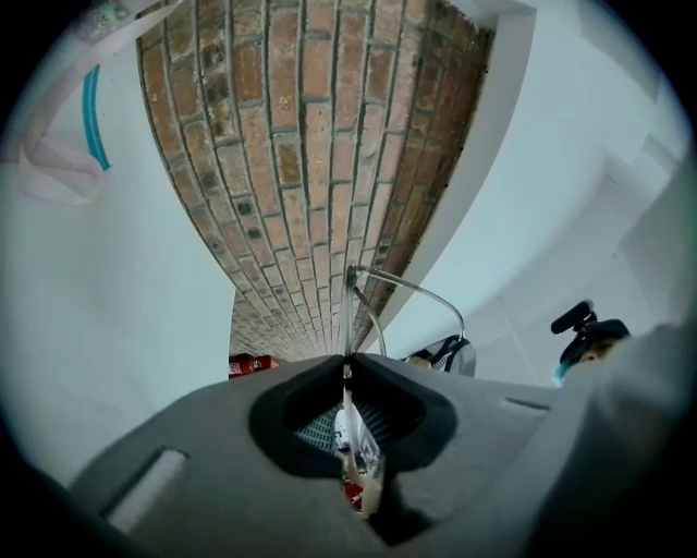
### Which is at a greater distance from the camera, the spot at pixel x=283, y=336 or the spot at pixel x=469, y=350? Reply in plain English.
That would be the spot at pixel x=283, y=336.

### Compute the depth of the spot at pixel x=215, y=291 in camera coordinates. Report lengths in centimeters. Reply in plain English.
Looks like 40.0 centimeters.

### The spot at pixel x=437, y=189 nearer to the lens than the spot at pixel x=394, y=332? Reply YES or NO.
YES.

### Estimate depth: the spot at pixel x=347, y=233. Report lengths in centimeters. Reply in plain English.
That's 49.7 centimeters.

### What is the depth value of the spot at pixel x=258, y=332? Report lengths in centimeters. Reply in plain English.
It's about 89.0 centimeters away.

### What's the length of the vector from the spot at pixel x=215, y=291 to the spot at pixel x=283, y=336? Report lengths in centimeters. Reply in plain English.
roughly 71.7 centimeters

